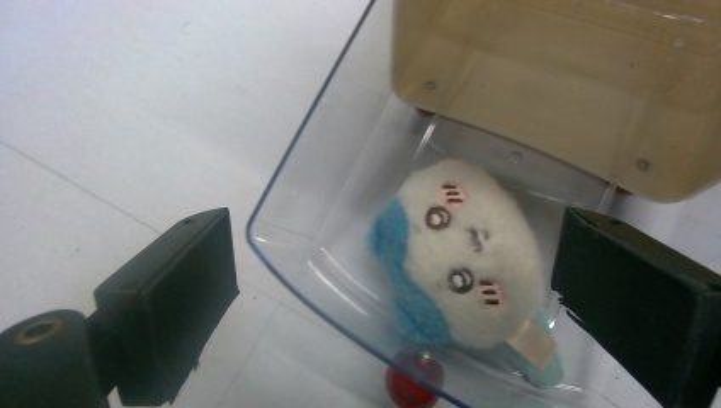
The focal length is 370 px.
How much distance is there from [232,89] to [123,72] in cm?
7.2

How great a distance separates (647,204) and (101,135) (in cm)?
27.2

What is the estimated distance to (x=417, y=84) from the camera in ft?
0.566

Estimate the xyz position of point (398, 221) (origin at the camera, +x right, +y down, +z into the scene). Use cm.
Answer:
(1.3, 0.6, 12.7)

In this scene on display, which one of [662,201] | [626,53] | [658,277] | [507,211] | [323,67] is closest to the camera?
[658,277]

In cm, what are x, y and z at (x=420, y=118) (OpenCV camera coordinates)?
(3.1, -4.3, 18.8)

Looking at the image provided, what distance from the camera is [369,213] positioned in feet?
0.554

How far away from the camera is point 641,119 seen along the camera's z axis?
156 mm

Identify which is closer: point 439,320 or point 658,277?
point 658,277

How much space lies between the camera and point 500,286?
0.115 m

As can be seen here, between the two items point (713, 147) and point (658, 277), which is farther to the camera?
point (713, 147)

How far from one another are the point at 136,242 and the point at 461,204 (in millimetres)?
147

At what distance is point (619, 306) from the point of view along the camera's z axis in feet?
0.243

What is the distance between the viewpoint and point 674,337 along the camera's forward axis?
0.205 ft

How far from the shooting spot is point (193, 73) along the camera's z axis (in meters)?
0.212

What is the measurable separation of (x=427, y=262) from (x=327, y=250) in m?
0.057

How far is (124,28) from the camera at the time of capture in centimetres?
23.3
